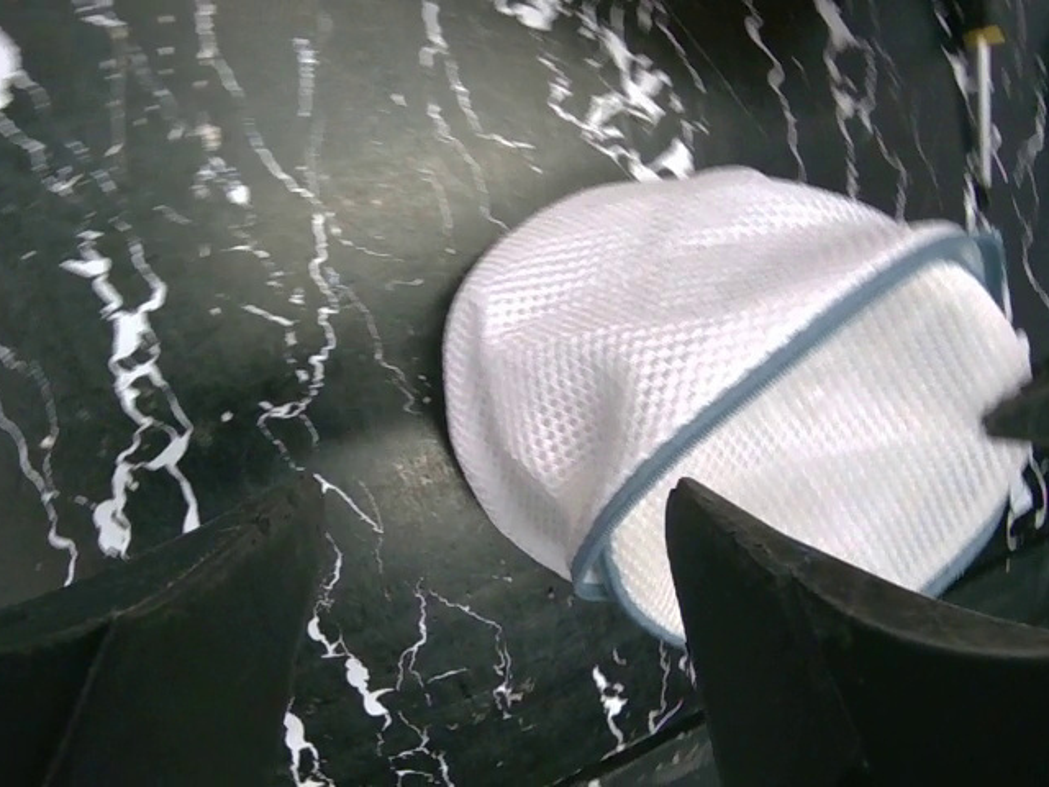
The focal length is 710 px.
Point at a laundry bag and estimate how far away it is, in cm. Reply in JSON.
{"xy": [722, 332], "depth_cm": 18.3}
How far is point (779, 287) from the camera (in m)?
0.188
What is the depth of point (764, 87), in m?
0.301
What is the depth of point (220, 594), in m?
0.093
